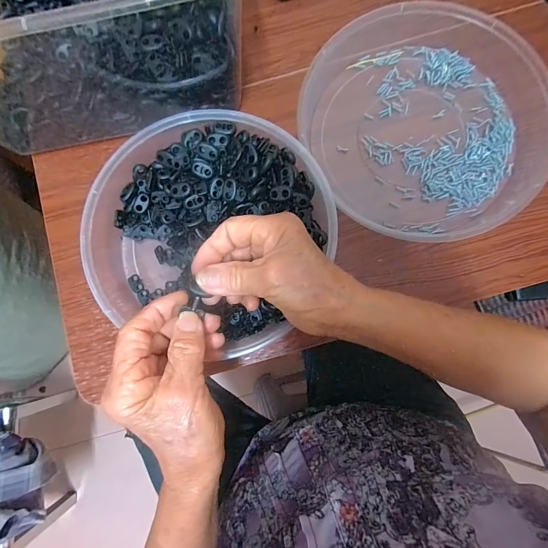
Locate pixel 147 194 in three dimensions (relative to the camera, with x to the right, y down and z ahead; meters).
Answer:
(-0.124, -0.077, 0.308)

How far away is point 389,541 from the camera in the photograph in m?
0.201

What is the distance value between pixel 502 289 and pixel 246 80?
1.127 ft

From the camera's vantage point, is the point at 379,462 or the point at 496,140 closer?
the point at 379,462

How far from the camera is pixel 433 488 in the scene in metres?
0.221

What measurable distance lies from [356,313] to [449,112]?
0.270 meters

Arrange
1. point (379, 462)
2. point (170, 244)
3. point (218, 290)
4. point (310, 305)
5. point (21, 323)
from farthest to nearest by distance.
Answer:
point (21, 323), point (170, 244), point (379, 462), point (218, 290), point (310, 305)

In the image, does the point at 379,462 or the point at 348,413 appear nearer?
the point at 379,462

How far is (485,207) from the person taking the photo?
32.4 cm

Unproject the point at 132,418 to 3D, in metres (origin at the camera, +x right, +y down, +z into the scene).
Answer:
(-0.083, 0.084, 0.174)

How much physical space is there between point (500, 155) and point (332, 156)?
6.61 inches

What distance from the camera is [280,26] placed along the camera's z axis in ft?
1.210

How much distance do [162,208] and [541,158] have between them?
1.214 ft

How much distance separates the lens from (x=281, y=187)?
0.288 m

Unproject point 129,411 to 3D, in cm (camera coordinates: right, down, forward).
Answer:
(-8.5, 8.0, 17.4)

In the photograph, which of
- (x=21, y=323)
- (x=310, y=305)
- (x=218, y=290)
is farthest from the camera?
(x=21, y=323)

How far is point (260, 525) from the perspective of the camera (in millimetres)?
270

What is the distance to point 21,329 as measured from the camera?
0.558 m

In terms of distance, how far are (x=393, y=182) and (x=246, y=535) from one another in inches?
14.47

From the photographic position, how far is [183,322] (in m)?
0.213

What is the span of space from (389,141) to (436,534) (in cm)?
33.3

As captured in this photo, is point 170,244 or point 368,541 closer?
point 368,541

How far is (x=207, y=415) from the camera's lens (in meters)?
0.188
